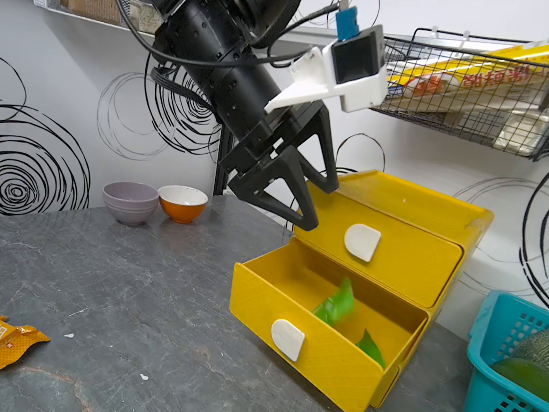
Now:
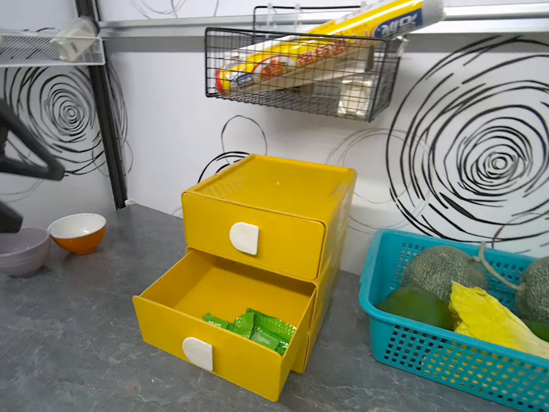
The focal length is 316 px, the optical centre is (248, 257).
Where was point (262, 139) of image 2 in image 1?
[380, 162]
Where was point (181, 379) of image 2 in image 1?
[249, 364]
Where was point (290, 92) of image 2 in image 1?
[435, 117]
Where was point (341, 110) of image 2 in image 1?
[500, 142]
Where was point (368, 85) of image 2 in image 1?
[545, 120]
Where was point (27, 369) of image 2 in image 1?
[115, 302]
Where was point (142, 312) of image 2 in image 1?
[240, 281]
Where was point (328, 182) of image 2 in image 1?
[462, 215]
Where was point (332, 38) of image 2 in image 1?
[514, 63]
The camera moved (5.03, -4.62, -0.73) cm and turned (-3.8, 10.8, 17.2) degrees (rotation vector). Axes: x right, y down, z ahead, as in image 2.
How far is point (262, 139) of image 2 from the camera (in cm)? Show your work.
In image 1: (380, 162)
Lens distortion: small, but non-square pixels can throw off triangulation
Estimated depth: about 70.3 cm
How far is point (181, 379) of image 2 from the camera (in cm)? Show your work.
In image 1: (249, 364)
Lens distortion: small, but non-square pixels can throw off triangulation
Estimated depth: about 44.1 cm
